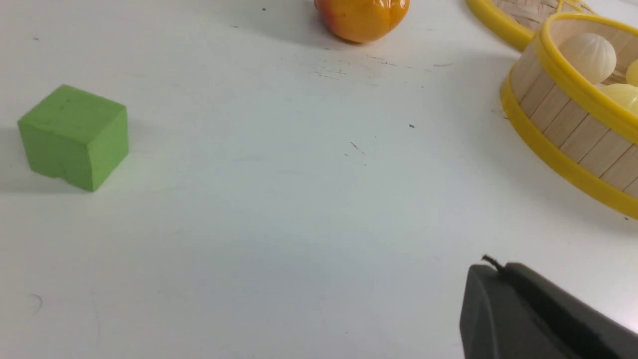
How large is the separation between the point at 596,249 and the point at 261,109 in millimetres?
249

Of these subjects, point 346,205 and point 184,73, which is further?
point 184,73

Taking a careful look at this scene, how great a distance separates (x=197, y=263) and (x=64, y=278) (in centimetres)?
5.6

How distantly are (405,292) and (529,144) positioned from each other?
0.206 metres

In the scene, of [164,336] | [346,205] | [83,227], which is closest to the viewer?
[164,336]

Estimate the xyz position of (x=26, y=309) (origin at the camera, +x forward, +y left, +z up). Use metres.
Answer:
(0.184, 0.121, -0.051)

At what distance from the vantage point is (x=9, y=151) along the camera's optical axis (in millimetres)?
234

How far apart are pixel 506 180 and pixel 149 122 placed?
0.251 meters

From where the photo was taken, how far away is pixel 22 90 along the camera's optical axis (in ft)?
0.870

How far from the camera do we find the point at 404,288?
0.796 feet

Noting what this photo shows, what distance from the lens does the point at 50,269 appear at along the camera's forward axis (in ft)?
0.651

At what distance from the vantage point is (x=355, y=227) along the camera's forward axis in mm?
263

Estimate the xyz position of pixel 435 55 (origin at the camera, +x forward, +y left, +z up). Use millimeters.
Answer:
(444, -112, 128)

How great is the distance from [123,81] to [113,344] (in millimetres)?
178

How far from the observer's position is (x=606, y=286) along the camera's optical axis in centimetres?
28.6

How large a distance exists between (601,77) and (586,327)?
1.316 ft

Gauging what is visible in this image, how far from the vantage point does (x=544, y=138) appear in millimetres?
364

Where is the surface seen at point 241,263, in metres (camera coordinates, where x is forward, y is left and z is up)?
(0.226, 0.040, -0.039)

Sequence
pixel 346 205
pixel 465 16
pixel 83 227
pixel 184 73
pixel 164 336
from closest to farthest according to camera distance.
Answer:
pixel 164 336 < pixel 83 227 < pixel 346 205 < pixel 184 73 < pixel 465 16

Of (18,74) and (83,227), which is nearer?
(83,227)

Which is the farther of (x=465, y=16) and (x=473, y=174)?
(x=465, y=16)

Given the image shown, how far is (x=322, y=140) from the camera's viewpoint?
30.8 cm

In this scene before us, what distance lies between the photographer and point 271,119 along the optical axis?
1.014 feet
